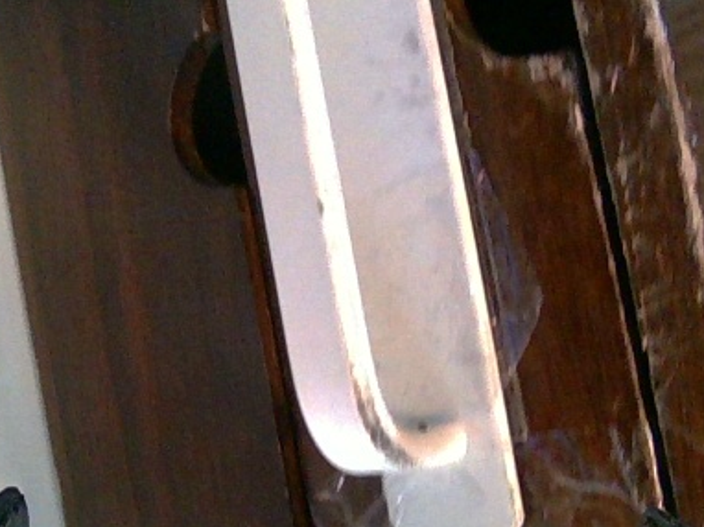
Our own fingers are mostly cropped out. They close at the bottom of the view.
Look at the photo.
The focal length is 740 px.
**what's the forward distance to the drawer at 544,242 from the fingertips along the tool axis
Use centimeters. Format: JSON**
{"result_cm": 4.8}

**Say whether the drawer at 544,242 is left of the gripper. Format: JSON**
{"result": false}

